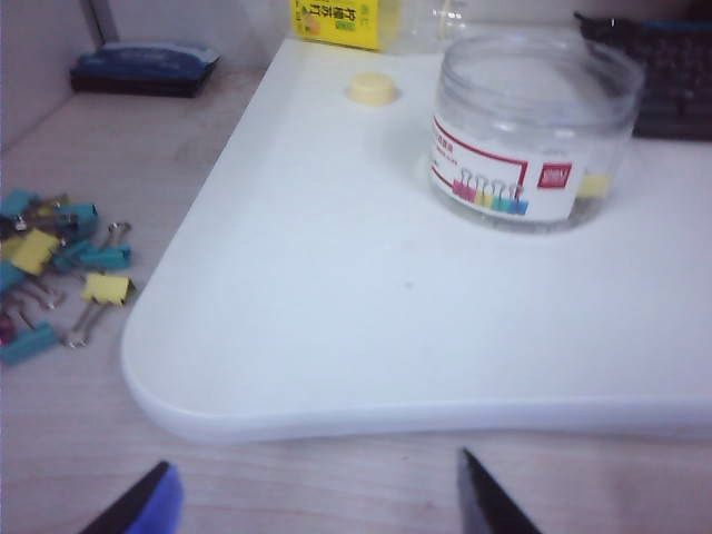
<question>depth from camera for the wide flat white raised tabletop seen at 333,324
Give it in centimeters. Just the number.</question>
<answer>21.2</answer>
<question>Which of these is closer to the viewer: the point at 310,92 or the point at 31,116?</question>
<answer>point at 310,92</answer>
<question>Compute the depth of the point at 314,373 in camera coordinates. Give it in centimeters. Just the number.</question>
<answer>19.4</answer>
